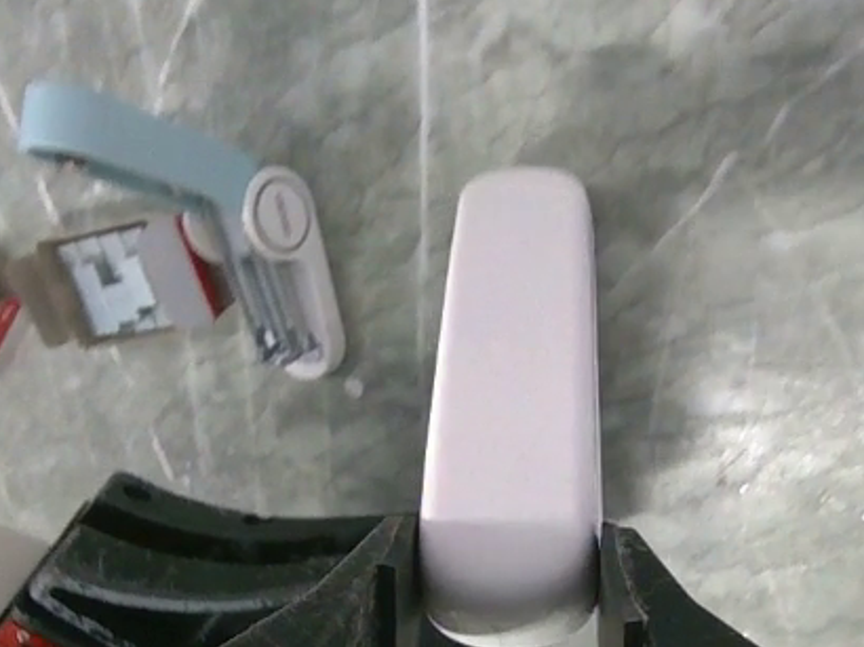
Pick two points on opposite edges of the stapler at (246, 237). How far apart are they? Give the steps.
Real span ≈ 9.7 cm
Endpoints: (69, 84), (343, 322)
Span in the image = √((343 − 69)² + (322 − 84)²) = 363 px
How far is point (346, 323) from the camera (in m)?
0.283
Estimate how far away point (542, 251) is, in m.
0.179
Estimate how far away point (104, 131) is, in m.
0.213
